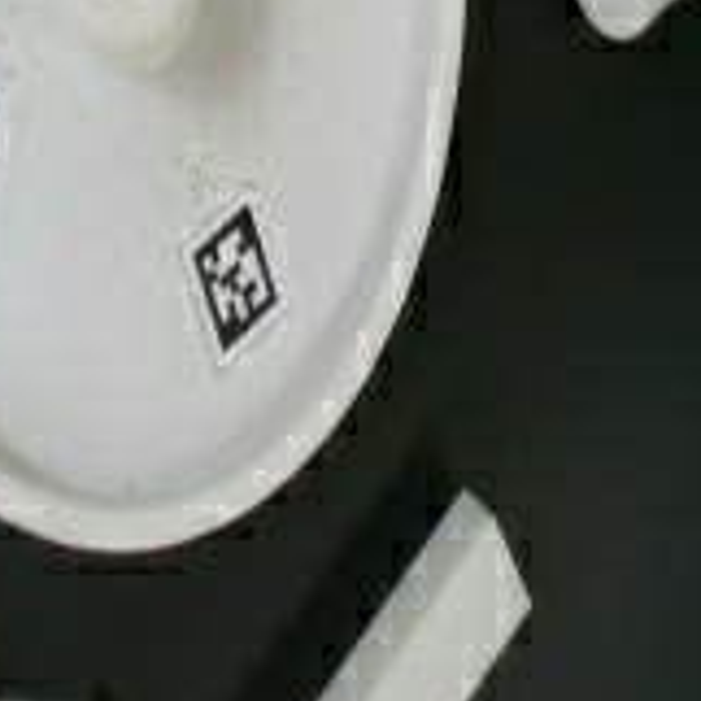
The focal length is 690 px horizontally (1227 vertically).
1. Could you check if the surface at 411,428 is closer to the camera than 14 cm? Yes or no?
No
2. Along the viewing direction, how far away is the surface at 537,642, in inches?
Roughly 9.4 in from the viewpoint.
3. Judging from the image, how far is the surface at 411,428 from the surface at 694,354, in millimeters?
Around 105 mm, point to point.
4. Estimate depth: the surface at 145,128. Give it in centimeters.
About 21.3 cm from the camera.
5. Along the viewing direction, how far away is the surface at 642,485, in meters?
The depth is 0.244 m.
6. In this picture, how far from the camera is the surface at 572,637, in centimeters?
Looks like 24.2 cm.
